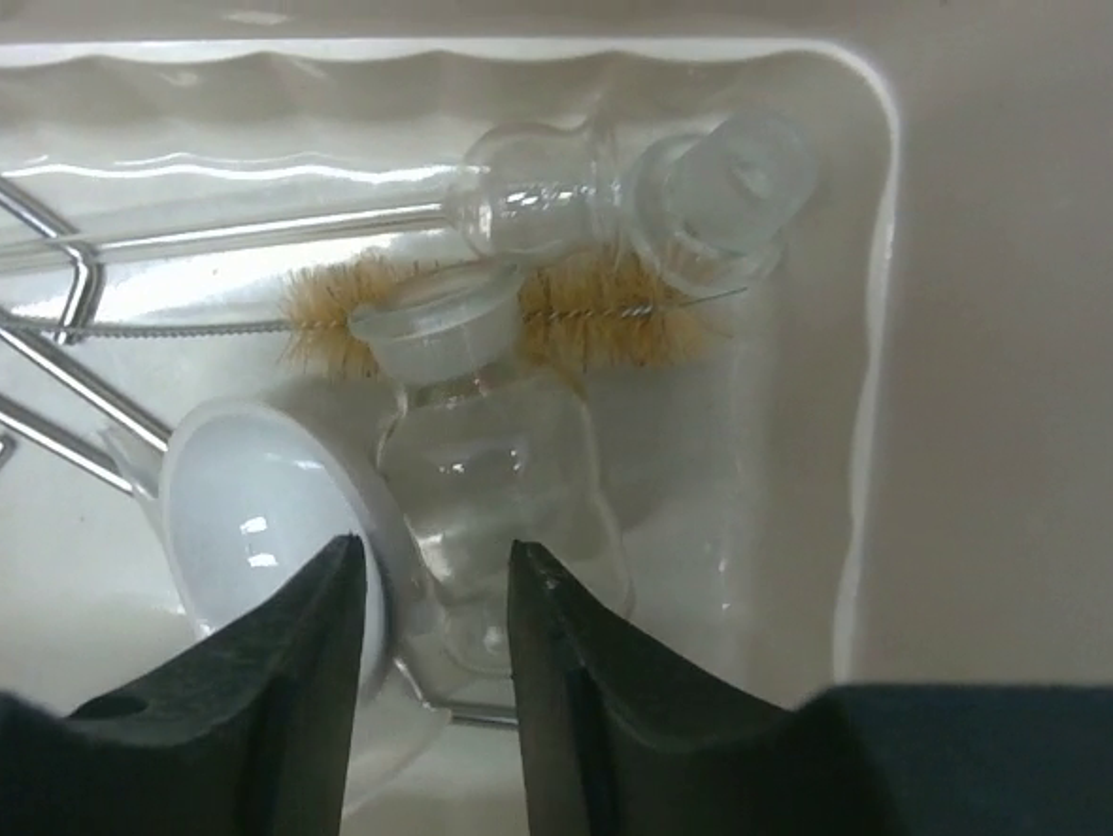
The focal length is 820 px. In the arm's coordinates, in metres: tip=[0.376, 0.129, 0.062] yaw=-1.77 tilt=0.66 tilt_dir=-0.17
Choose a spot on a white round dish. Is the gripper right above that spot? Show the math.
White round dish: at (261, 529)
Going straight down, the gripper lands at: (436, 533)
Offset right in the picture: about -0.033 m
Offset up in the picture: about 0.002 m
Picture right, in the arm's axes = (cos(yaw), sin(yaw)) = (cos(-1.77), sin(-1.77)) = (-0.198, -0.980)
Picture up, in the arm's axes = (-sin(yaw), cos(yaw)) = (0.980, -0.198)
Move = offset right * picture right + offset up * picture up = -0.033 * (-0.198, -0.980) + 0.002 * (0.980, -0.198) = (0.008, 0.032) m
Target = tip + move = (0.376, 0.129) + (0.008, 0.032) = (0.384, 0.161) m
Length of the move = sqrt(0.008^2 + 0.032^2) = 0.033 m
Lined up (within 0.02 m)? 0.033 >= 0.02, so no
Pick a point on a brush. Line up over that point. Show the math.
Brush: at (355, 321)
Going straight down, the gripper lands at: (436, 533)
Offset right in the picture: about -0.016 m
Offset up in the picture: about 0.041 m
Picture right, in the arm's axes = (cos(yaw), sin(yaw)) = (cos(-1.77), sin(-1.77)) = (-0.198, -0.980)
Picture up, in the arm's axes = (-sin(yaw), cos(yaw)) = (0.980, -0.198)
Move = offset right * picture right + offset up * picture up = -0.016 * (-0.198, -0.980) + 0.041 * (0.980, -0.198) = (0.043, 0.008) m
Target = tip + move = (0.376, 0.129) + (0.043, 0.008) = (0.419, 0.137) m
Length of the move = sqrt(0.043^2 + 0.008^2) = 0.044 m
Lined up before the move (within 0.02 m)? 0.044 >= 0.02, so no
